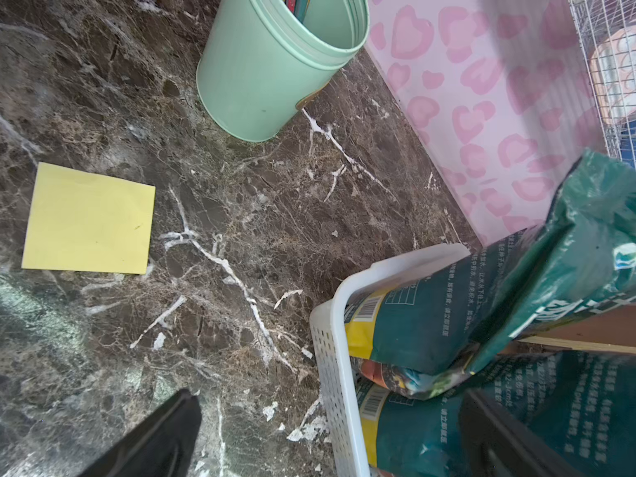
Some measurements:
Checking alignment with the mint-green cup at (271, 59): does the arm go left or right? Left.
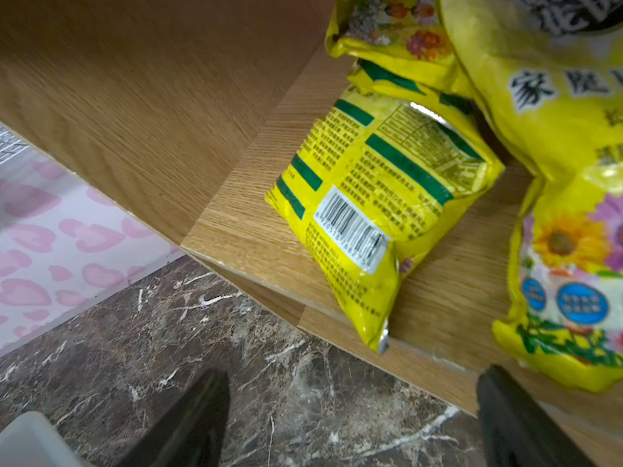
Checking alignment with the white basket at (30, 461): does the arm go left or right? Left.
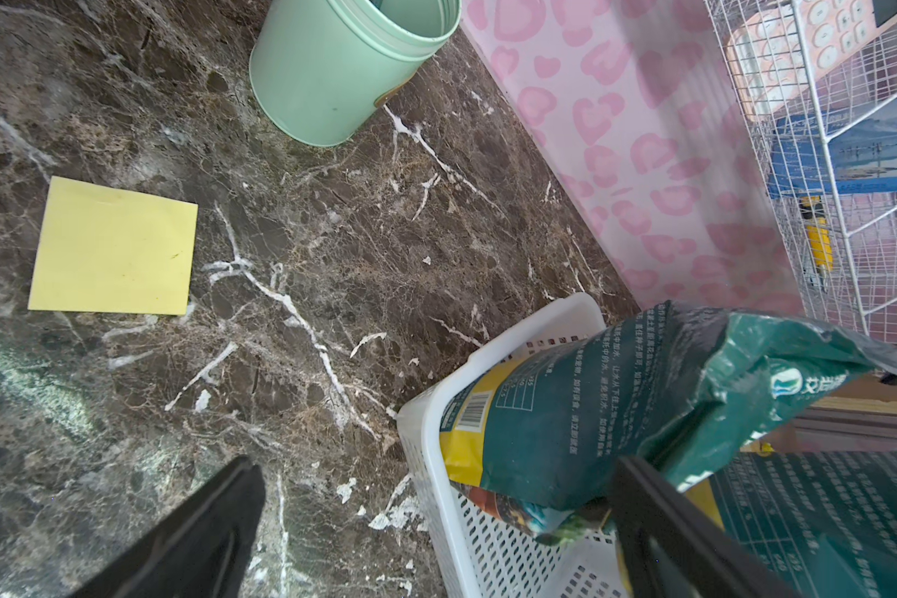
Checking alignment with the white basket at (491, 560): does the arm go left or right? Right.
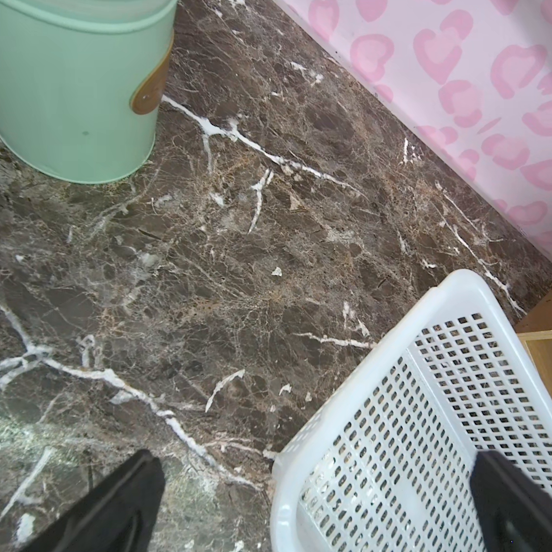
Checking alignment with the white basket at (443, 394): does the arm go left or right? Right.
